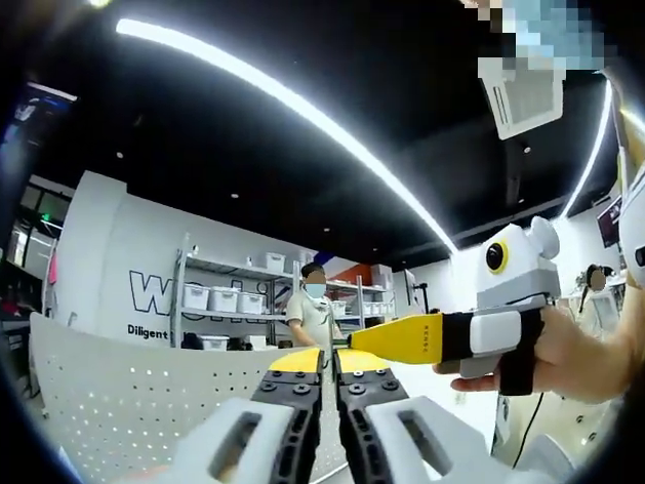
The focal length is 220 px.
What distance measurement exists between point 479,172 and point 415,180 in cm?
102.7

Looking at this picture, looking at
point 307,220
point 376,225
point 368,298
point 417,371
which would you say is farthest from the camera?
point 368,298

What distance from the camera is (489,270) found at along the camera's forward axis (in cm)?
13.5

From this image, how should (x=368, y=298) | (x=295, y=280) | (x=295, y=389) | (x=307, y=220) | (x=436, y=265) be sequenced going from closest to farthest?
(x=295, y=389), (x=295, y=280), (x=307, y=220), (x=368, y=298), (x=436, y=265)

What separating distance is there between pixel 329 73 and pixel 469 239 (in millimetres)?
5018

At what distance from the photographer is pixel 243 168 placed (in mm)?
2135

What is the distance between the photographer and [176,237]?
2.399m

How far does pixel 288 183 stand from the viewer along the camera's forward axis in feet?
8.061

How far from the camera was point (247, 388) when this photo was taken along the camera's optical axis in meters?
0.278

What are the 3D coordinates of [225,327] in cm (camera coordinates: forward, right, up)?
(254.8, -131.7, -114.5)

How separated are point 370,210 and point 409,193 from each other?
2.430 feet

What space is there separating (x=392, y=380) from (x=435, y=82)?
212.6 cm

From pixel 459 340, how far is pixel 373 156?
204.2 centimetres

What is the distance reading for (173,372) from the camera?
207 millimetres

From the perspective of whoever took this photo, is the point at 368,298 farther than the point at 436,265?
No

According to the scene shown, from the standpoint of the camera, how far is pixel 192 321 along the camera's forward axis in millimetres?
2244

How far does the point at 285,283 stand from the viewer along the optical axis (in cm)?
335.8

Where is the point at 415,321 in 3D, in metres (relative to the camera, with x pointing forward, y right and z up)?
(0.095, 0.046, -0.039)

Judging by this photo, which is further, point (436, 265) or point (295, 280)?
point (436, 265)

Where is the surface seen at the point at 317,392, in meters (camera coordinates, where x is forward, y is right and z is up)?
(0.064, -0.002, -0.053)

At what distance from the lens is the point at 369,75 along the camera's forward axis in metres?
1.319

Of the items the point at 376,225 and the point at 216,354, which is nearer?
the point at 216,354

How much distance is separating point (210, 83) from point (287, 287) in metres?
3.026
